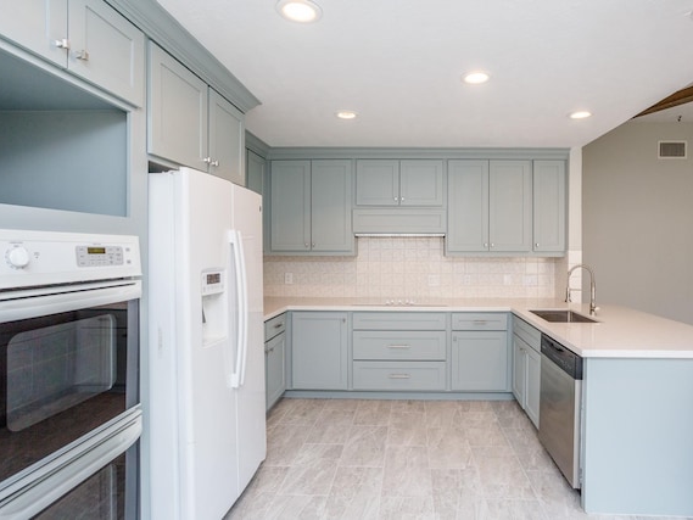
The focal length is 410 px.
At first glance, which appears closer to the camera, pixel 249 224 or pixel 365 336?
pixel 249 224

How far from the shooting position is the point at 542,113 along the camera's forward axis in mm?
2841

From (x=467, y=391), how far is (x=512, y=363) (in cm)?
48

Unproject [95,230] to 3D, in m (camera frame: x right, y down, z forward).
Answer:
(-0.83, -0.10, 1.39)

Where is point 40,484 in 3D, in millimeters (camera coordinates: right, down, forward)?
(-833, 612, 1148)

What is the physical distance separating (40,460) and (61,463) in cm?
7

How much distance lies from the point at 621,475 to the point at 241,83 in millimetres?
2979

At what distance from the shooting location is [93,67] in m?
1.39

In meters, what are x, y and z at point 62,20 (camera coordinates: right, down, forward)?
(-0.86, -0.73, 1.27)

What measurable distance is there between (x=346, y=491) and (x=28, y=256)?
2.03 meters

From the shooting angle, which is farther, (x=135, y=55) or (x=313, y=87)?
(x=313, y=87)

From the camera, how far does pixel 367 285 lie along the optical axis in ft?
14.1

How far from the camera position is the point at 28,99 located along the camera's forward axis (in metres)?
1.49

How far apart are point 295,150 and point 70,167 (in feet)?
8.41

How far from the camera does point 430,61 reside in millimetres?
2081

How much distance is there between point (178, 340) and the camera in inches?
66.3

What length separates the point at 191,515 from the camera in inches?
67.4

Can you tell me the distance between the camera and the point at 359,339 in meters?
3.75

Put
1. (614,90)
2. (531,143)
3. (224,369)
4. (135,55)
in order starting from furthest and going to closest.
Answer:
(531,143)
(614,90)
(224,369)
(135,55)

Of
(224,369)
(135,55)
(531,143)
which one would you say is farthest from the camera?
(531,143)

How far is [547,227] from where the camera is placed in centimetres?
386

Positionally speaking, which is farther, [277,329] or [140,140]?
[277,329]

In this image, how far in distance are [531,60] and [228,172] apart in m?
1.75
